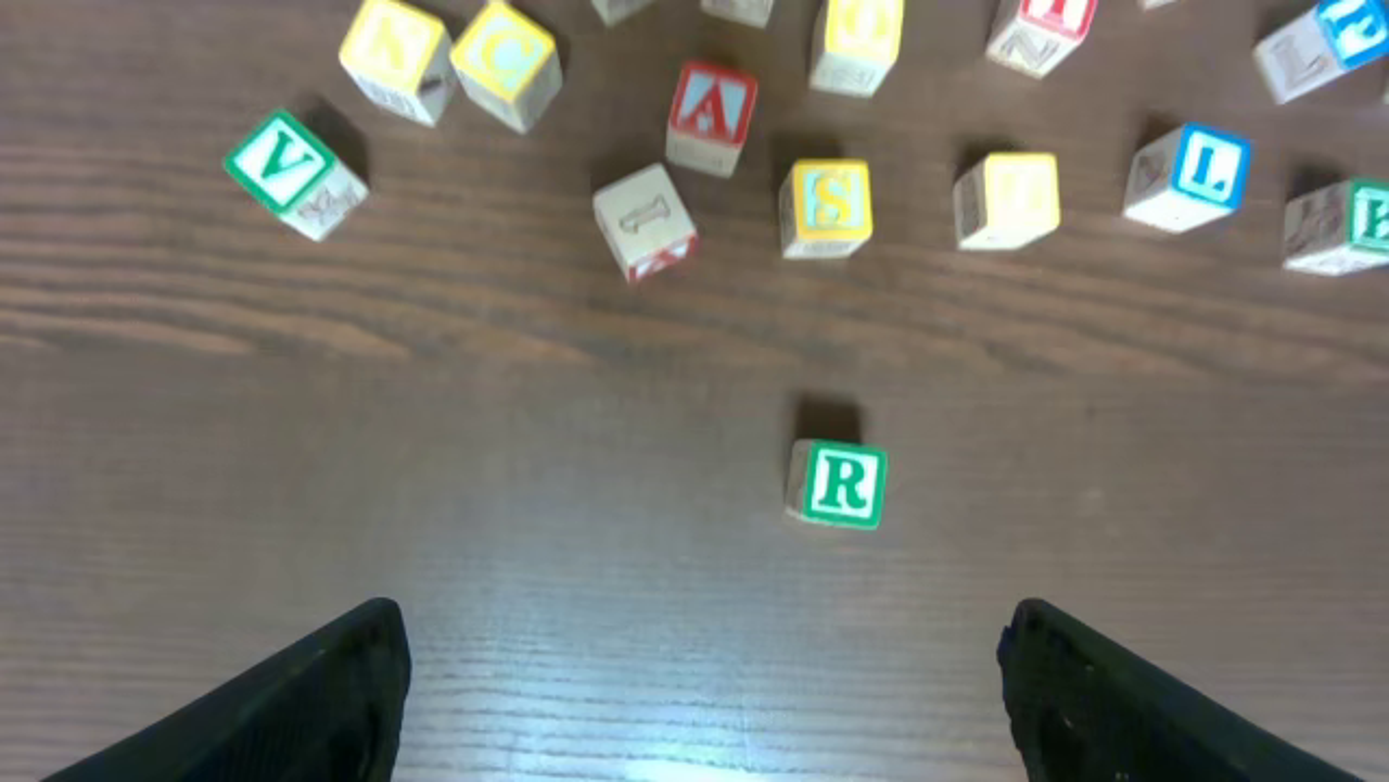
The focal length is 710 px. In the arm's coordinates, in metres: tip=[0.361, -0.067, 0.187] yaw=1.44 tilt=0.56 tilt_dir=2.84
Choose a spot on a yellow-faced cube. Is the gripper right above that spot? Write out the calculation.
Yellow-faced cube: at (1005, 192)
Where the gripper would land: (647, 521)
Gap right in the picture ≈ 0.136 m
Gap up in the picture ≈ 0.130 m
Picture right, in the arm's axes = (cos(yaw), sin(yaw)) = (cos(1.44), sin(1.44)) = (0.130, 0.991)
Picture up, in the arm's axes = (-sin(yaw), cos(yaw)) = (-0.991, 0.130)
Move = gap right × picture right + gap up × picture up = 0.136 × (0.130, 0.991) + 0.130 × (-0.991, 0.130) = (-0.111, 0.152) m
New position = tip + move = (0.361, -0.067) + (-0.111, 0.152) = (0.250, 0.085) m
Distance to move = √((-0.111)² + 0.152²) = 0.188 m
Lined up (within 0.02 m)? 0.188 ≥ 0.02, so no
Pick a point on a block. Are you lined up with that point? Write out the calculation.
Block: at (639, 207)
Where the gripper would land: (647, 521)
Gap right in the picture ≈ -0.006 m
Gap up in the picture ≈ 0.118 m
Picture right, in the arm's axes = (cos(yaw), sin(yaw)) = (cos(1.44), sin(1.44)) = (0.130, 0.991)
Picture up, in the arm's axes = (-sin(yaw), cos(yaw)) = (-0.991, 0.130)
Move = gap right × picture right + gap up × picture up = -0.006 × (0.130, 0.991) + 0.118 × (-0.991, 0.130) = (-0.118, 0.009) m
New position = tip + move = (0.361, -0.067) + (-0.118, 0.009) = (0.243, -0.058) m
Distance to move = √((-0.118)² + 0.009²) = 0.118 m
Lined up (within 0.02 m)? 0.118 ≥ 0.02, so no
